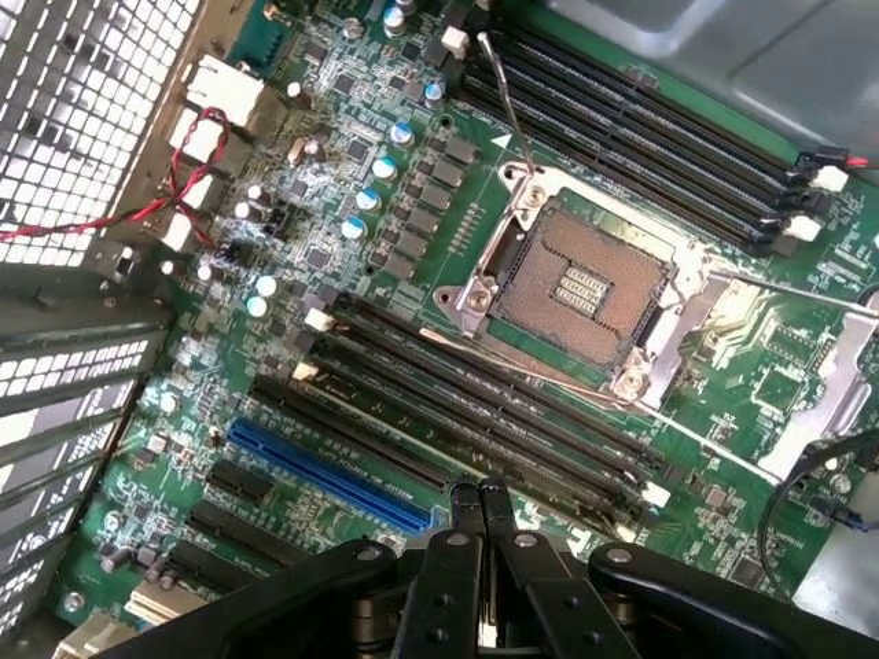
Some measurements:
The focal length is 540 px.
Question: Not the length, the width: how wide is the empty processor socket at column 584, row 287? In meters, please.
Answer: Roughly 0.057 m

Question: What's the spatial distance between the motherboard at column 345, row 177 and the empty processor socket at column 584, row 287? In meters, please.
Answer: Roughly 0.106 m

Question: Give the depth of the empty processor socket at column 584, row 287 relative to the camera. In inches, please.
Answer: Roughly 8.6 in

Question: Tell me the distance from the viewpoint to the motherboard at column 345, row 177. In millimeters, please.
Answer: Roughly 217 mm

